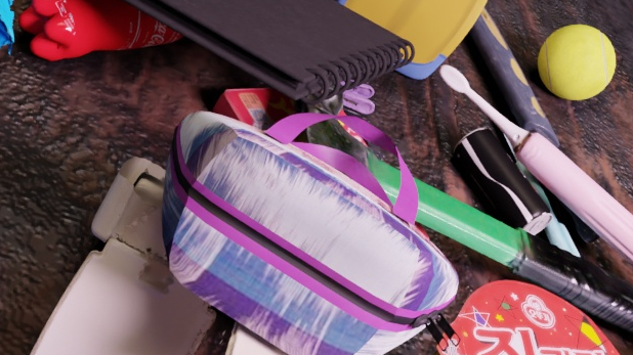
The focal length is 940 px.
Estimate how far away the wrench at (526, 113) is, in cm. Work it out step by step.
Opposite edges: (478, 17), (590, 243)
True span across the view ≈ 20.3 cm
Apparent span = √((590 - 478)² + (243 - 17)²) = 252 px
Depth = focal length × true span / apparent span = 940 × 20.3 / 252 = 75.7 cm
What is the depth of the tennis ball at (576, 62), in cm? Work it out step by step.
Opposite edges: (537, 62), (616, 62)
True span across the view ≈ 6.9 cm
Apparent span = 616 - 537 = 79 px
Depth = focal length × true span / apparent span = 940 × 6.9 / 79 = 82.1 cm
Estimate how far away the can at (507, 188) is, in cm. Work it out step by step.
Opposite edges: (465, 135), (538, 234)
True span across the view ≈ 8.7 cm
Apparent span = √((538 - 465)² + (234 - 135)²) = 123 px
Depth = focal length × true span / apparent span = 940 × 8.7 / 123 = 66.5 cm
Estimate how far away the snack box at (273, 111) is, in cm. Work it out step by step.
Opposite edges: (221, 93), (417, 208)
True span across the view ≈ 14.1 cm
Apparent span = √((417 - 221)² + (208 - 93)²) = 227 px
Depth = focal length × true span / apparent span = 940 × 14.1 / 227 = 58.4 cm
